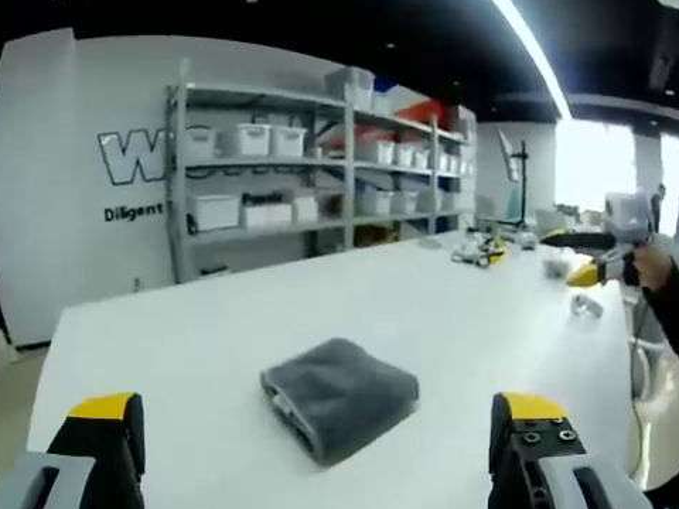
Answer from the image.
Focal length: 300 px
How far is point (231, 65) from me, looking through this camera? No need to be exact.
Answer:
It's 234 centimetres away.
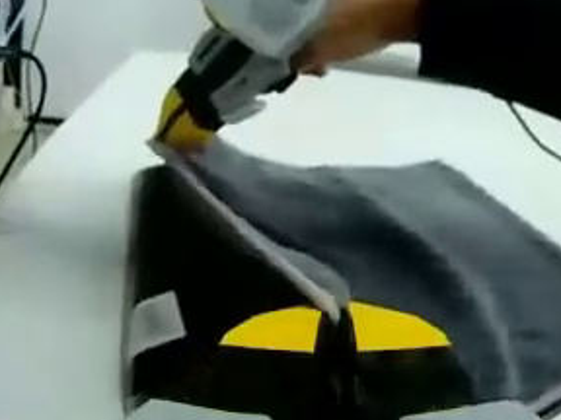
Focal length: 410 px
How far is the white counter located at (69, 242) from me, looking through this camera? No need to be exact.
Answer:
It's 27 centimetres away.
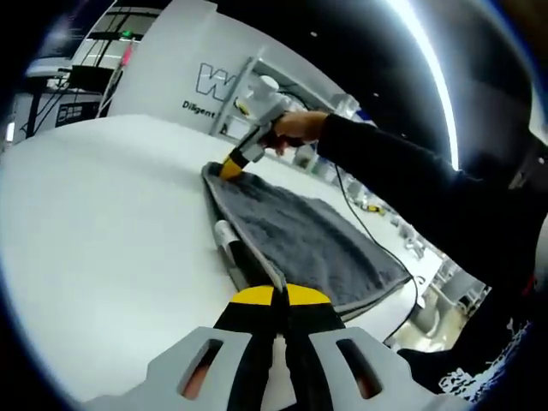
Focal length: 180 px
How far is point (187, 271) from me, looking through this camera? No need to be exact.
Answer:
It's 11 centimetres away.
